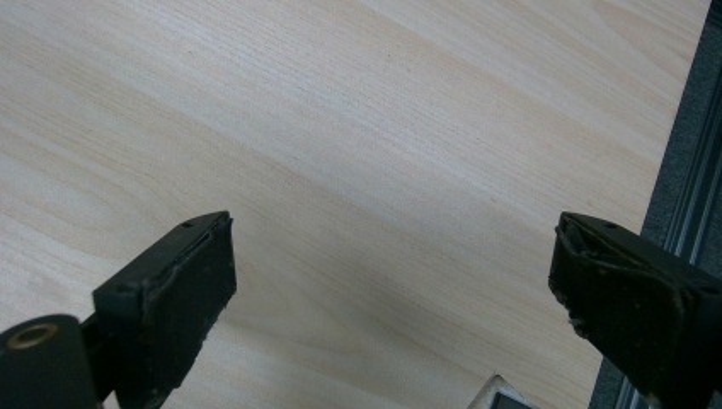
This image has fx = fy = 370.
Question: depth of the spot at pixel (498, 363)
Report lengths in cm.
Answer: 14.0cm

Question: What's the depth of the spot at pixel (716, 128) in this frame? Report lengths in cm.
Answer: 90.0cm

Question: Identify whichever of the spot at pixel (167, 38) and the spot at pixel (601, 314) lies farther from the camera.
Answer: The spot at pixel (167, 38)

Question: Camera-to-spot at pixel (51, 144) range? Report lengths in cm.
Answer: 13.3cm

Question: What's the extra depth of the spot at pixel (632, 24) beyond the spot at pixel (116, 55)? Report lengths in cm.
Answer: 3.6cm

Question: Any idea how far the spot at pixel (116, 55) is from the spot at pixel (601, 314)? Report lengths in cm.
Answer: 17.8cm

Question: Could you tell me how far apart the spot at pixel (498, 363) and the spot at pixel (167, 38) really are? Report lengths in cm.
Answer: 18.1cm

